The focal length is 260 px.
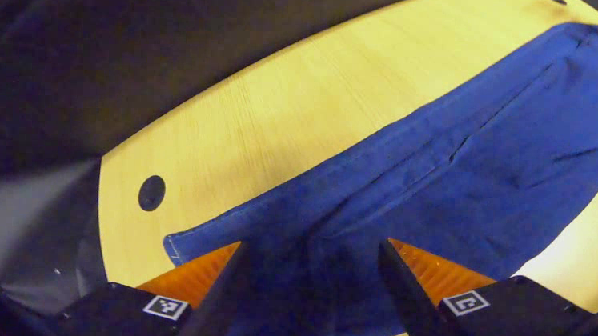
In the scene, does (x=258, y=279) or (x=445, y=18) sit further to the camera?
(x=445, y=18)

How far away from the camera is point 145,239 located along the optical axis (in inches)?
10.87

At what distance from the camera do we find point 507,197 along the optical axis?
6.77 inches

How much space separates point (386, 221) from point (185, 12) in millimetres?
294

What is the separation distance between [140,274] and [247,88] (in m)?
0.314

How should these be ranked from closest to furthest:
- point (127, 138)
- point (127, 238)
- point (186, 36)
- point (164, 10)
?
point (164, 10) → point (186, 36) → point (127, 238) → point (127, 138)

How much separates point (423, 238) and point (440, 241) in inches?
0.60

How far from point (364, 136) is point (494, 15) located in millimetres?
327

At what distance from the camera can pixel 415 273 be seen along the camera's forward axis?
108 millimetres

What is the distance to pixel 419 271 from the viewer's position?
108mm

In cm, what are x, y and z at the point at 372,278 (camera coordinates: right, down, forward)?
(5.7, 10.3, 18.4)

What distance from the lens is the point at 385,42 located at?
27.6 centimetres

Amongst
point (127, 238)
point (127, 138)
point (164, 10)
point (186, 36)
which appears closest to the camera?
point (164, 10)

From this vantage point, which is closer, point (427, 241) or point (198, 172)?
point (427, 241)

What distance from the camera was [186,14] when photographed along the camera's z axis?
0.645 ft

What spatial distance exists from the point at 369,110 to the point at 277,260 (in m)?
0.188

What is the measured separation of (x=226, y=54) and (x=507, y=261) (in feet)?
1.288

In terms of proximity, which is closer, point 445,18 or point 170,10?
point 170,10

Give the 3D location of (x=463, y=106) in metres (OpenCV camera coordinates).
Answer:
(0.165, -0.065, 0.213)

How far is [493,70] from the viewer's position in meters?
0.210

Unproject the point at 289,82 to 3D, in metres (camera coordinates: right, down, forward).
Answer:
(-0.013, -0.117, 0.295)

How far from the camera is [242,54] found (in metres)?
0.293

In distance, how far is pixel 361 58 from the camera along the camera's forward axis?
0.910 ft
